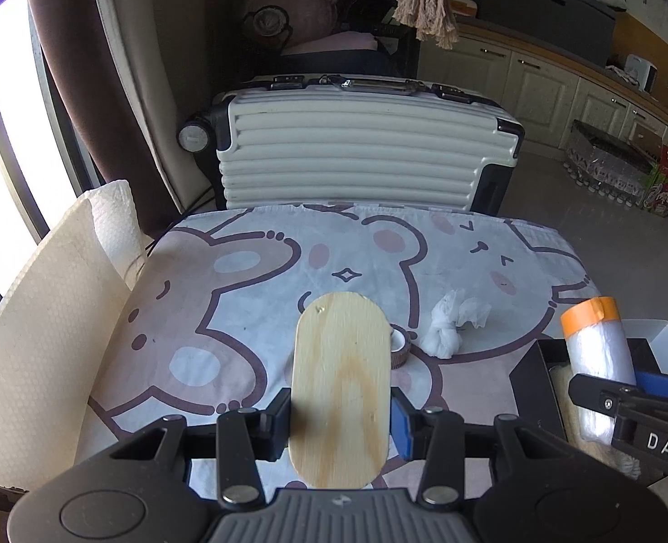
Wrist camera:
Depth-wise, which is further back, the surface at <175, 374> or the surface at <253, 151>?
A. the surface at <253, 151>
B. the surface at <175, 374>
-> A
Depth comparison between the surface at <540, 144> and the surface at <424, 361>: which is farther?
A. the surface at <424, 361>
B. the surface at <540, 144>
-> B
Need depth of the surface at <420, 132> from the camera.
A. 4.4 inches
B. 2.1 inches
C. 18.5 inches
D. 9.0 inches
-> C
